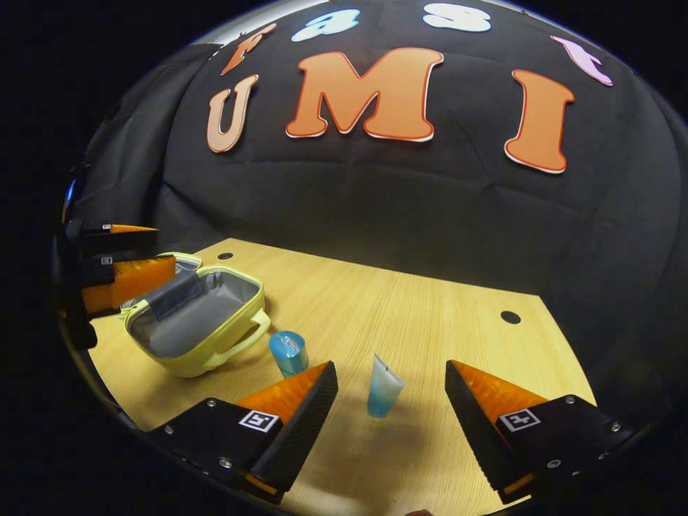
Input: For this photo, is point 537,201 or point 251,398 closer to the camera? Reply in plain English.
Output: Point 251,398, by the look of it.
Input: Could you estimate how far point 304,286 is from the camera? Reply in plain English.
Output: Its depth is about 54.0 centimeters.
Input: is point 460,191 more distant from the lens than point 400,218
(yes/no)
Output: no
